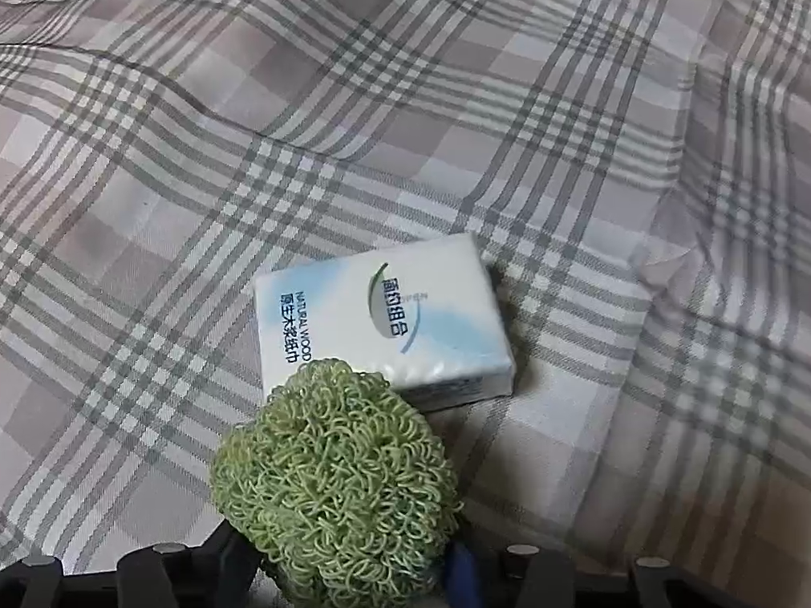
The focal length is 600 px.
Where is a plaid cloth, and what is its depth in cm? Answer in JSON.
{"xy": [694, 96], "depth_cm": 24.7}
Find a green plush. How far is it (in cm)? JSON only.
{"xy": [337, 480], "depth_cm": 12.4}
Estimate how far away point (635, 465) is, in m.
0.170
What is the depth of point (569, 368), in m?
0.187
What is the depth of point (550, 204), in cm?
21.7
